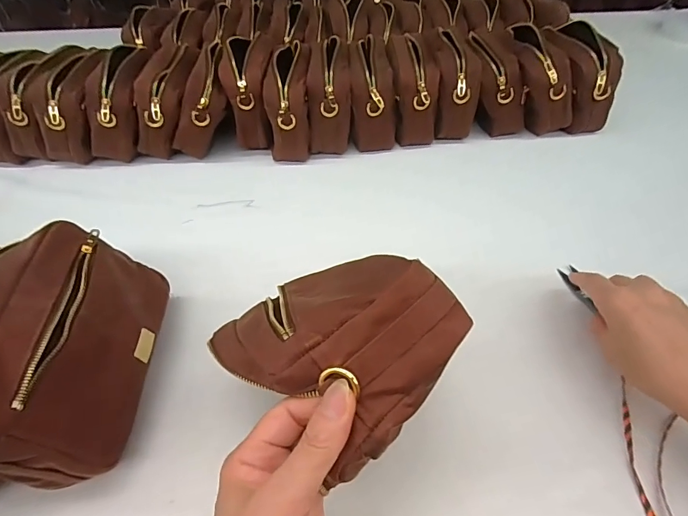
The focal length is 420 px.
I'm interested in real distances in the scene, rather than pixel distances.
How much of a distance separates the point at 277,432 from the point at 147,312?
0.197 metres

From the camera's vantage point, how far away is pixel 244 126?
61.4cm

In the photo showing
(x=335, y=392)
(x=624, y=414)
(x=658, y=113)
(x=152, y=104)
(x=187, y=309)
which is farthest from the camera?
(x=658, y=113)

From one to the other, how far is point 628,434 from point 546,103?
482 mm

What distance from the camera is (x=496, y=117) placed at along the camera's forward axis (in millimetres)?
643

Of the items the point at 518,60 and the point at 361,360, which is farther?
the point at 518,60

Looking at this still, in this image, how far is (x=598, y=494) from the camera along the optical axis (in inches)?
11.61

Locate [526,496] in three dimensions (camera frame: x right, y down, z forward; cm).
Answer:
(13.1, 17.1, 29.9)

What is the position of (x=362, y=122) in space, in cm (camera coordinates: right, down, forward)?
(2.8, -19.9, 61.3)

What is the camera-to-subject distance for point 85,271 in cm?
32.7

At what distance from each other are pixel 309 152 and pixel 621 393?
1.602ft

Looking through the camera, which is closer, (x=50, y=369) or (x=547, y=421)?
(x=50, y=369)

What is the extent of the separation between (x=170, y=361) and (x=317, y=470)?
0.227 m

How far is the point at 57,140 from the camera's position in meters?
0.607

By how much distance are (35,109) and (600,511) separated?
0.768m

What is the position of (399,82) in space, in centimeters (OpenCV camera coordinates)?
(7.9, -25.0, 59.3)

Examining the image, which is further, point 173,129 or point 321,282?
point 173,129

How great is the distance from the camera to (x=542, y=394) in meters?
0.348

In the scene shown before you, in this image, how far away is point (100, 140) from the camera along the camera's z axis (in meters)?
0.610

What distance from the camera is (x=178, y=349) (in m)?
0.381

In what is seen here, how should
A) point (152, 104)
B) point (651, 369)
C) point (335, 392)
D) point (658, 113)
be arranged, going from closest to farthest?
point (335, 392) < point (651, 369) < point (152, 104) < point (658, 113)

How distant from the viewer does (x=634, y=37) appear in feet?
3.796

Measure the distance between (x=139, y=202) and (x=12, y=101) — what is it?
236 millimetres
